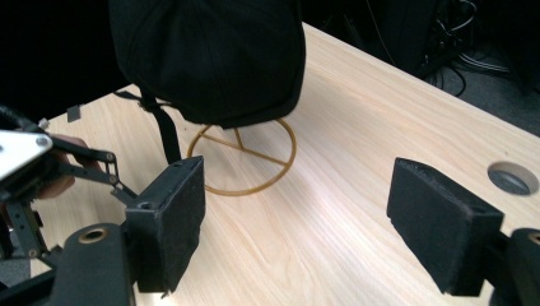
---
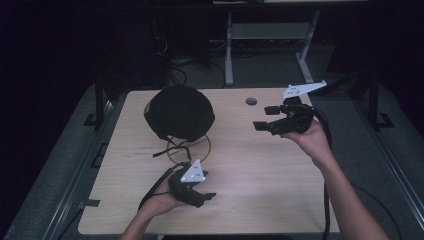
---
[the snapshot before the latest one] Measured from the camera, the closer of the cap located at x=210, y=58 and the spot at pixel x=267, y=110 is the cap located at x=210, y=58.
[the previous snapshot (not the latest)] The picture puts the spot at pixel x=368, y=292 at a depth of 26.3 cm.
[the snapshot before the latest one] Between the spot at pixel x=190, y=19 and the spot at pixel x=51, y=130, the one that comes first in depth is the spot at pixel x=190, y=19.
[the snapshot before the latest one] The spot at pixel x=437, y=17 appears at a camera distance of 126.9 cm.
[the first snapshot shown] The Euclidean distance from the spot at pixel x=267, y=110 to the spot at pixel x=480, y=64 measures 172.0 cm.
